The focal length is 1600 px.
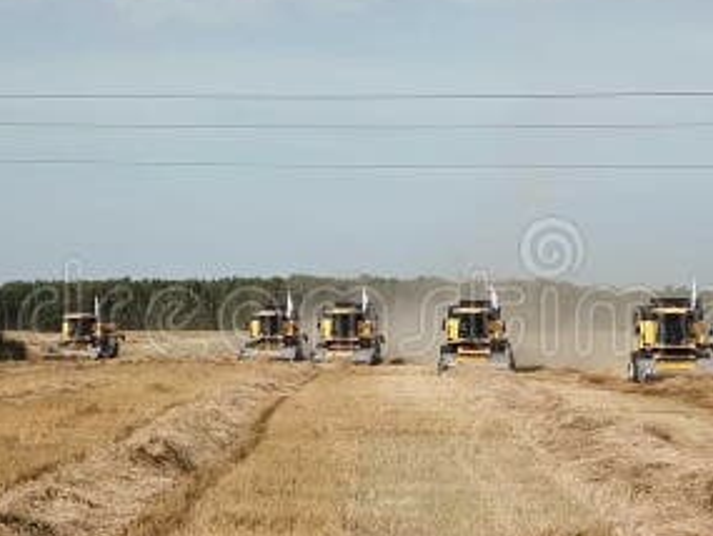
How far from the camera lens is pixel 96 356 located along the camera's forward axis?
72.1 metres

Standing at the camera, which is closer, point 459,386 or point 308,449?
point 308,449

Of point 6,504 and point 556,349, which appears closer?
point 6,504

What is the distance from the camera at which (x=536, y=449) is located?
942 inches

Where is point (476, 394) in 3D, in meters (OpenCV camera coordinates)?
(2.79, 2.94, 36.98)

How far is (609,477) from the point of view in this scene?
19.2 metres

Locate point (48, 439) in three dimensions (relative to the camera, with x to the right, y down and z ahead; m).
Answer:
(-4.51, 2.52, 23.51)

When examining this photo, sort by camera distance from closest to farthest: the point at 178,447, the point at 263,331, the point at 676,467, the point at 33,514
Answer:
the point at 33,514 < the point at 676,467 < the point at 178,447 < the point at 263,331

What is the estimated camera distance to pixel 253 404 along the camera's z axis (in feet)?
113

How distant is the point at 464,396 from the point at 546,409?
6.67 meters

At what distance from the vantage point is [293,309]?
6388 centimetres

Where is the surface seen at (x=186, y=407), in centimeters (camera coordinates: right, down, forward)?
(-325, 266, 3061)

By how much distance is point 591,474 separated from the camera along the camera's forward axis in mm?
19658

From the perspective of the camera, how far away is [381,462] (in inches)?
851

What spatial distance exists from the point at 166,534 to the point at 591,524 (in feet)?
13.2

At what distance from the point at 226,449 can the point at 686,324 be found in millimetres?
26590

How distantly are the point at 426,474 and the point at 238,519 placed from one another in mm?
5037

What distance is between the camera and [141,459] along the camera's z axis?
2056 cm

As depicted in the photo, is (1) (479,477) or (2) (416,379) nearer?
(1) (479,477)

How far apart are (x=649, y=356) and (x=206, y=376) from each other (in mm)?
13092

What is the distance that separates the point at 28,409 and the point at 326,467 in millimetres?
12349

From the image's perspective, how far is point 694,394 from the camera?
131 ft

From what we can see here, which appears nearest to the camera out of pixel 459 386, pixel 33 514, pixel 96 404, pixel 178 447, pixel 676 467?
pixel 33 514
